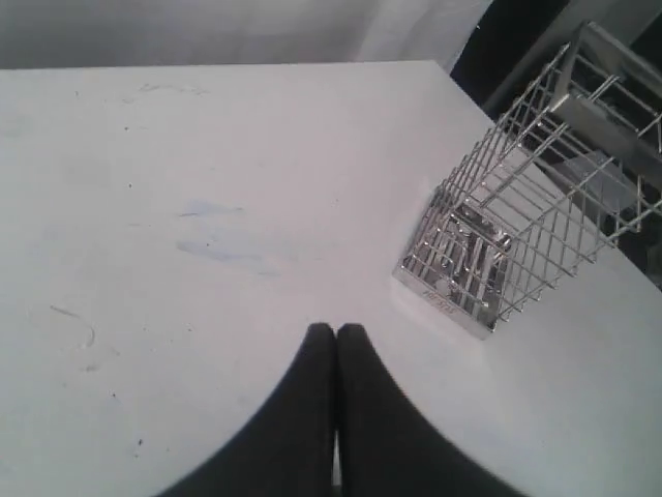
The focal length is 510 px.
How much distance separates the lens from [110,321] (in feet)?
0.99

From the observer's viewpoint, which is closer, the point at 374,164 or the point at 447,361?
the point at 447,361

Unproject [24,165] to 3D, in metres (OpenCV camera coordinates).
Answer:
(-0.204, -0.040, 0.343)

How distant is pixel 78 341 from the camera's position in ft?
0.94

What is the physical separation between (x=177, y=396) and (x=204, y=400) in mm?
15

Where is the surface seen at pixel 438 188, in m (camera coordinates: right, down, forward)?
(0.118, -0.040, 0.556)

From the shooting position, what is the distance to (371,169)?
52.8 centimetres

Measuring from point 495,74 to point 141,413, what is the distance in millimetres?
2295

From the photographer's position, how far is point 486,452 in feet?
1.19

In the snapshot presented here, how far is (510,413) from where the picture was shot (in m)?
0.40

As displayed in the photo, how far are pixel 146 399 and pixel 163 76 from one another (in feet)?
0.99

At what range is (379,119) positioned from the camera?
603mm

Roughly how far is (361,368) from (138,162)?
0.34 meters

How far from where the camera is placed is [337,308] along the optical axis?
1.270 ft

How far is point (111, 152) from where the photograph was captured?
38.2cm

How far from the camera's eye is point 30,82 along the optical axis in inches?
15.44

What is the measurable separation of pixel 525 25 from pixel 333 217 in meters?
1.97

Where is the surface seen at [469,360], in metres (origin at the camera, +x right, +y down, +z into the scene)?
(0.113, 0.110, 0.415)

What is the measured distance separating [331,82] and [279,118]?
0.13m

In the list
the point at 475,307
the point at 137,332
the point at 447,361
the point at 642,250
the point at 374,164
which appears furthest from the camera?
the point at 642,250

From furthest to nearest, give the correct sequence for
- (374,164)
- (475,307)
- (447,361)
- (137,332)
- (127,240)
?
(374,164) → (475,307) → (447,361) → (127,240) → (137,332)

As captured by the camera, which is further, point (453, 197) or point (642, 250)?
point (642, 250)

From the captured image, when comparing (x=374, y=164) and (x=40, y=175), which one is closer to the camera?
(x=40, y=175)
